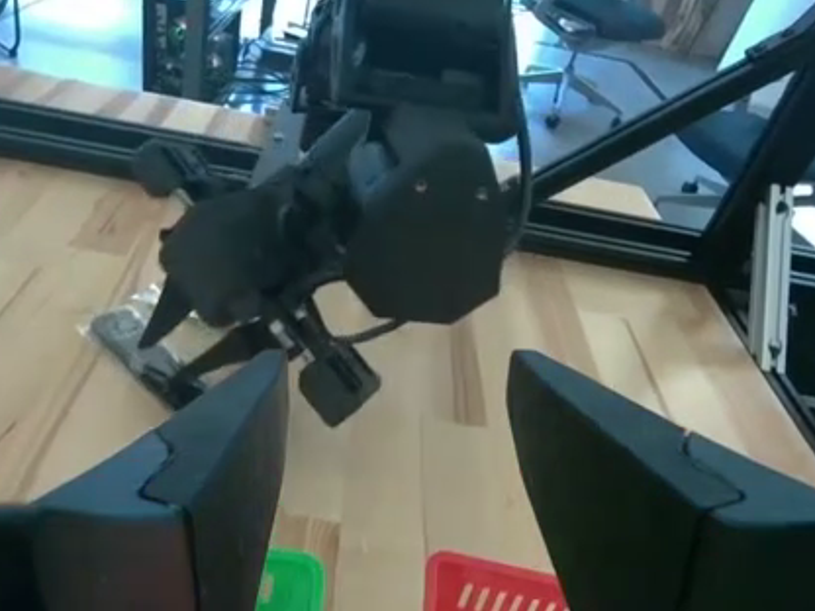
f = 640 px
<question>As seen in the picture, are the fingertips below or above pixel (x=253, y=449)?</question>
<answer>In the picture, the fingertips are above pixel (x=253, y=449).</answer>
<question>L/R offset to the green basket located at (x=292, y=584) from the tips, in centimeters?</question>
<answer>About 3.3 centimeters left.</answer>
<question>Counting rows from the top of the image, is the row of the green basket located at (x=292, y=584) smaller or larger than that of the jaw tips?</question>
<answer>The row number is larger for the green basket located at (x=292, y=584).</answer>
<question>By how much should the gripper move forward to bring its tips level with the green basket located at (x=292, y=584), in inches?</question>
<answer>Around 3.6 inches forward.</answer>
